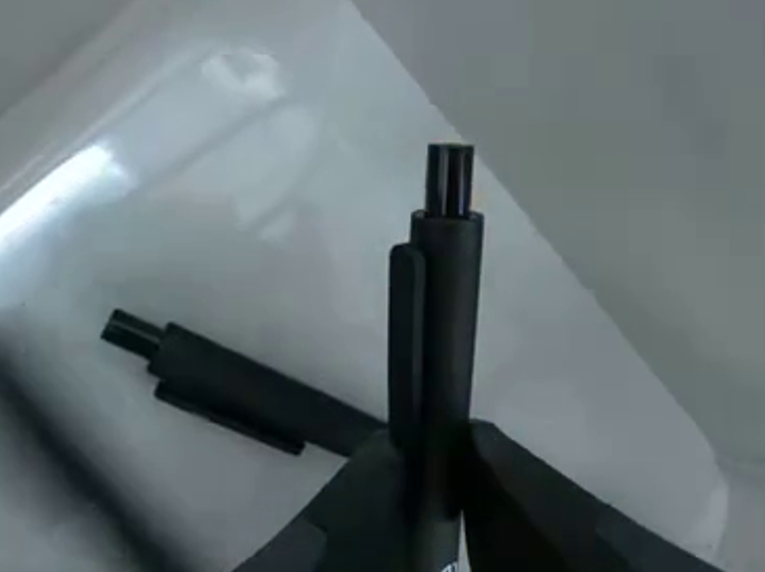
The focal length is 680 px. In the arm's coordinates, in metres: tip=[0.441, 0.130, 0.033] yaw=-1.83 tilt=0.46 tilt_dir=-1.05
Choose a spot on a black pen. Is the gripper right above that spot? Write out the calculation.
Black pen: pixel (439, 313)
Where the gripper would land: (367, 428)
Error right in the image: about -0.005 m (measured parallel to the ground, though from here the point appears right of the landing spot)
Error up in the image: about 0.023 m
Image right, in the arm's axes = (cos(yaw), sin(yaw)) = (cos(-1.83), sin(-1.83)) = (-0.256, -0.967)
Image up, in the arm's axes = (-sin(yaw), cos(yaw)) = (0.967, -0.256)
Move = error right * image right + error up * image up = -0.005 * (-0.256, -0.967) + 0.023 * (0.967, -0.256) = (0.024, -0.001) m
New position = tip + move = (0.441, 0.130) + (0.024, -0.001) = (0.465, 0.129) m
Length of the move = sqrt(0.024^2 + (-0.001)^2) = 0.024 m
Lined up (within 0.02 m)? 0.024 >= 0.02, so no
